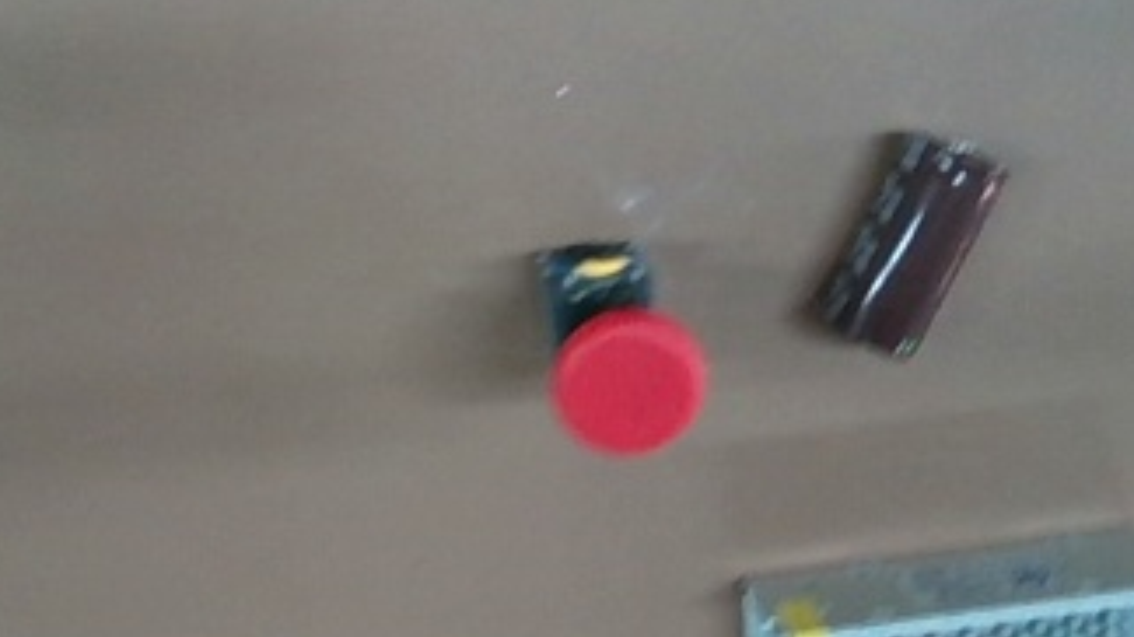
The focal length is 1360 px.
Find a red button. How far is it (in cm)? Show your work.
Location: (628, 372)
Opposite edges: (554, 381), (705, 381)
Apparent span = 705 - 554 = 151 px
True span ~ 3.8 cm
Distance from the camera = focal length * true span / apparent span = 1360 * 3.8 / 151 = 34.2 cm
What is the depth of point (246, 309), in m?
0.409
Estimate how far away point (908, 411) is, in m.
0.422
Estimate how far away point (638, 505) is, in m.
0.432
